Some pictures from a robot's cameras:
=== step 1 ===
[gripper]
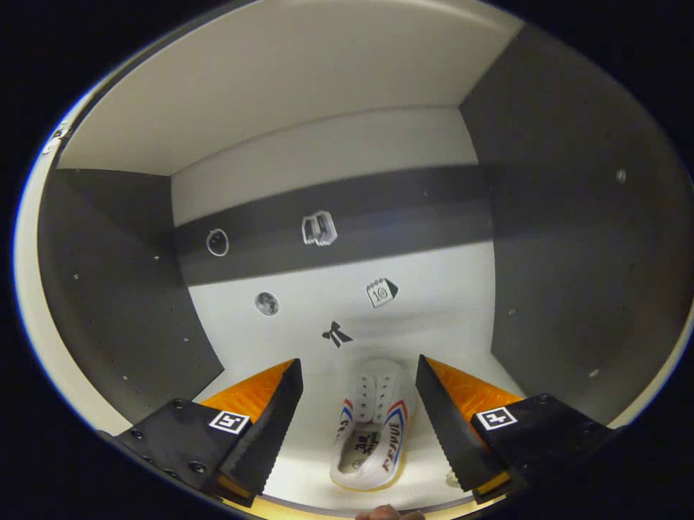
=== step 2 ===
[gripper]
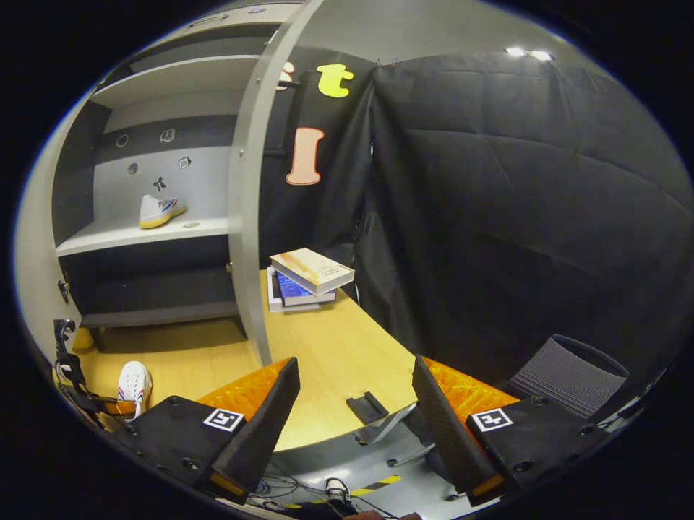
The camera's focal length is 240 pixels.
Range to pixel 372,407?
38.6cm
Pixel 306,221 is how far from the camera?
102.2cm
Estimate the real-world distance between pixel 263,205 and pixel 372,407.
86.1cm
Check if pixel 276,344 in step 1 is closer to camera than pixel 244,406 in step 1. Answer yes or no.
No
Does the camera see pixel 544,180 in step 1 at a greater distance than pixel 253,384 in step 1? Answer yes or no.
Yes
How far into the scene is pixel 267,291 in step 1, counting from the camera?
26.7cm
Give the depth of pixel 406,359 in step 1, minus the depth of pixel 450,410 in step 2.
20.5cm
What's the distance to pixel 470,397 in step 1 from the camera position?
8.0cm
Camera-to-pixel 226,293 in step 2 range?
48.9cm
